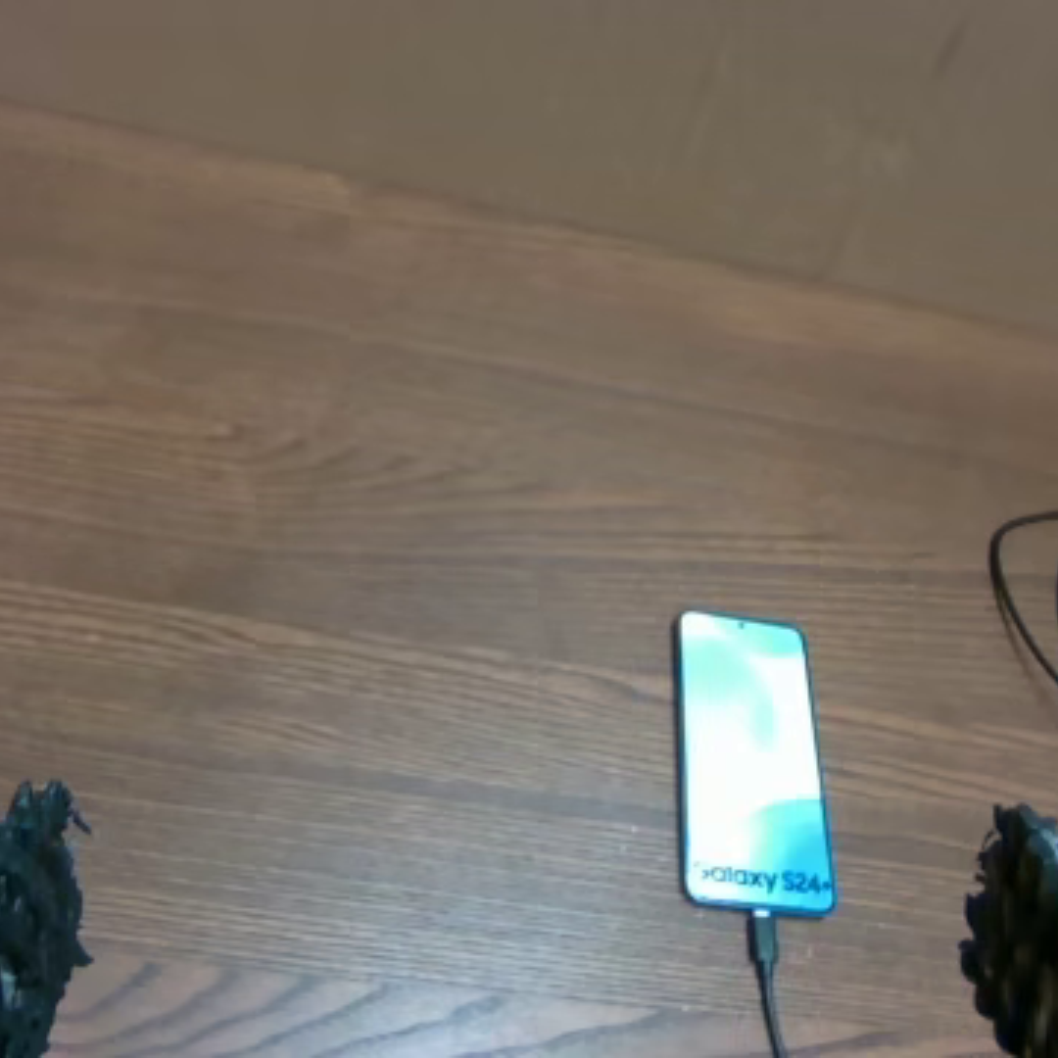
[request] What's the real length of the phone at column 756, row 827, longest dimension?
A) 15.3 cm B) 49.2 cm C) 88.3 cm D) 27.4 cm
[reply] A
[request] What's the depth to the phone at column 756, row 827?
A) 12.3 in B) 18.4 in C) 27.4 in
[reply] B
